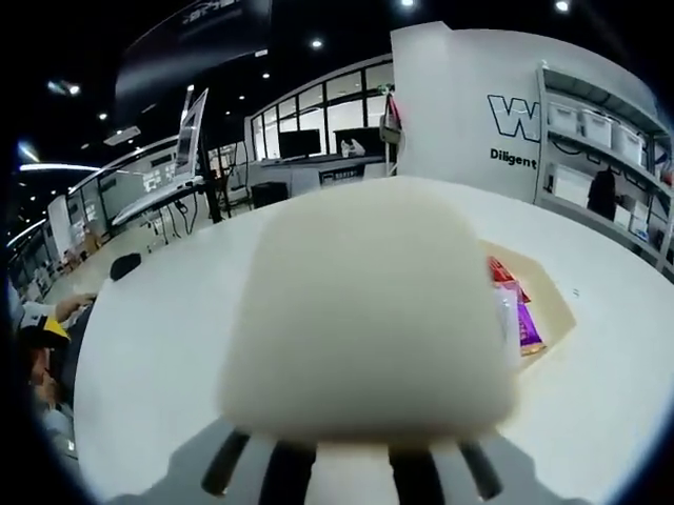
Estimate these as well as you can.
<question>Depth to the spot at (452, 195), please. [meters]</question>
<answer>~0.625 m.</answer>
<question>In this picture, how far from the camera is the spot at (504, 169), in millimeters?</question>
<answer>~1734 mm.</answer>
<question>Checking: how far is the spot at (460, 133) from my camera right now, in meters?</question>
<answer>~1.806 m.</answer>
